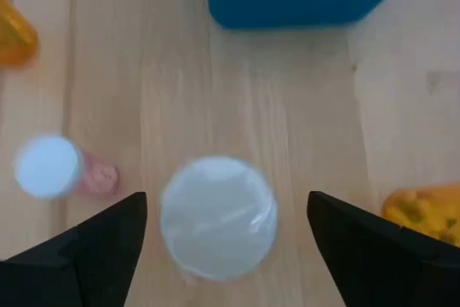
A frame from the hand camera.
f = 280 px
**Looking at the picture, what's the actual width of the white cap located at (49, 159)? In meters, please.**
~0.028 meters

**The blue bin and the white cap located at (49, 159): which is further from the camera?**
The blue bin

